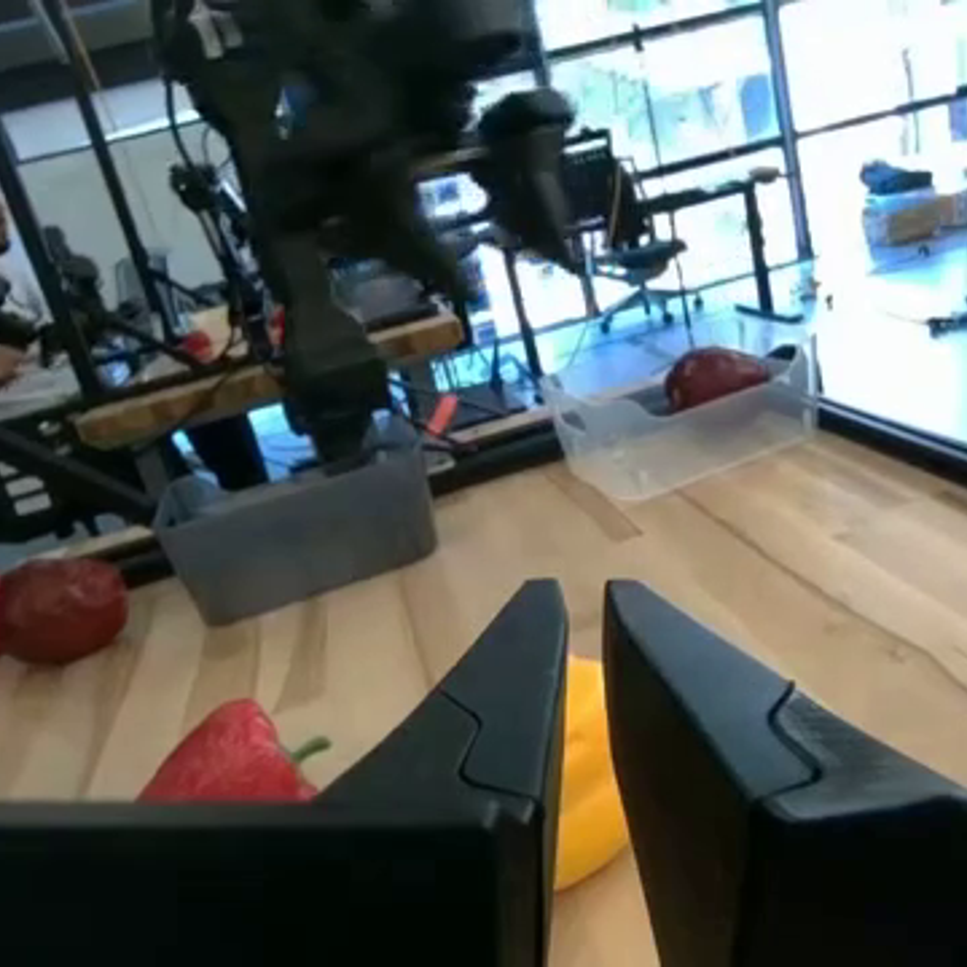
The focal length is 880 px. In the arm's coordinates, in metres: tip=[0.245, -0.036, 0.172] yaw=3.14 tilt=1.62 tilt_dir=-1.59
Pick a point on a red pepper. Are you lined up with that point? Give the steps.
Red pepper: at (232, 764)
Spot straight below the gripper: below the image
Offset right in the image ≈ -0.156 m
Offset up in the image ≈ 0.198 m
Image right, in the arm's axes = (cos(yaw), sin(yaw)) = (cos(3.14), sin(3.14)) = (-1.000, 0.002)
Image up, in the arm's axes = (-sin(yaw), cos(yaw)) = (-0.002, -1.000)
Move = offset right × image right + offset up × image up = -0.156 × (-1.000, 0.002) + 0.198 × (-0.002, -1.000) = (0.156, -0.198) m
New position = tip + move = (0.245, -0.036) + (0.156, -0.198) = (0.401, -0.234) m
Length of the move = √(0.156² + (-0.198)²) = 0.252 m
Lined up (within 0.02 m)? 0.252 ≥ 0.02, so no
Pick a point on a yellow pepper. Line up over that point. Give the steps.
Yellow pepper: at (589, 807)
Spot straight below the gripper: below the image
Offset right in the image ≈ -0.019 m
Offset up in the image ≈ 0.169 m
Image right, in the arm's axes = (cos(yaw), sin(yaw)) = (cos(3.14), sin(3.14)) = (-1.000, 0.002)
Image up, in the arm's axes = (-sin(yaw), cos(yaw)) = (-0.002, -1.000)
Move = offset right × image right + offset up × image up = -0.019 × (-1.000, 0.002) + 0.169 × (-0.002, -1.000) = (0.019, -0.169) m
New position = tip + move = (0.245, -0.036) + (0.019, -0.169) = (0.264, -0.205) m
Length of the move = √(0.019² + (-0.169)²) = 0.170 m
Already lined up (within 0.02 m)? 0.170 ≥ 0.02, so no
